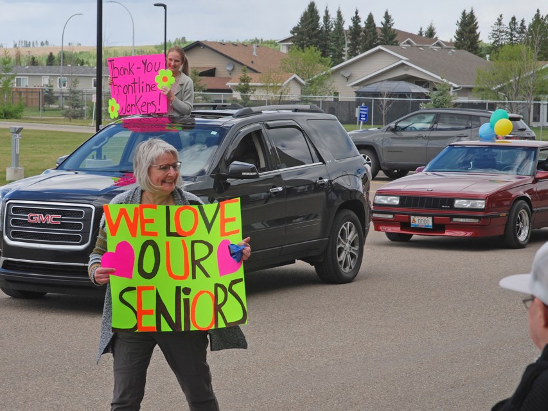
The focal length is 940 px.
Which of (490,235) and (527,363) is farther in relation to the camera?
(490,235)

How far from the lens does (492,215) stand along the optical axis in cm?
1259

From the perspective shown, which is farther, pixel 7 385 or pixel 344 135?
pixel 344 135

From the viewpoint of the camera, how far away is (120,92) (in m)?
11.6

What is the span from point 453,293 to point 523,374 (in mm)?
7103

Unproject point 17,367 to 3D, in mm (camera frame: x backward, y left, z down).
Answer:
(-6473, 1774, 1116)

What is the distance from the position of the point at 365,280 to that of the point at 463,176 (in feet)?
12.6

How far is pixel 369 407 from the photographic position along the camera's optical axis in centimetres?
562

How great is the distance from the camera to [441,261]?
38.8 ft

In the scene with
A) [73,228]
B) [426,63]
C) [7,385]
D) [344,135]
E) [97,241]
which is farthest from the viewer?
[426,63]

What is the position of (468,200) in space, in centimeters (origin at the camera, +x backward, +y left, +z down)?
(-1259, -260, -7)

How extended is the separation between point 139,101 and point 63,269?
11.8 feet

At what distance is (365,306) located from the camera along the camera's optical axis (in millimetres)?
8842

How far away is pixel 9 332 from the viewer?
752 cm

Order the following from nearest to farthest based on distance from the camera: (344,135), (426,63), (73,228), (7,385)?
1. (7,385)
2. (73,228)
3. (344,135)
4. (426,63)

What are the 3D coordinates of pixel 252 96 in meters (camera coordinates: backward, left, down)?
(-57.59, 1.30, -6.72)

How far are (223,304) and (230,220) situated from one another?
1.36 ft

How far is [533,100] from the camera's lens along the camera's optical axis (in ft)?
194

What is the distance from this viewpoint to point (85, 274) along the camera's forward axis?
796 cm

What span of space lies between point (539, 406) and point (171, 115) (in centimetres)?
744

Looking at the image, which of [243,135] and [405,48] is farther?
[405,48]

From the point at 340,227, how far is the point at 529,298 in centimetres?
765

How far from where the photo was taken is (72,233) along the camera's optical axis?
7946mm
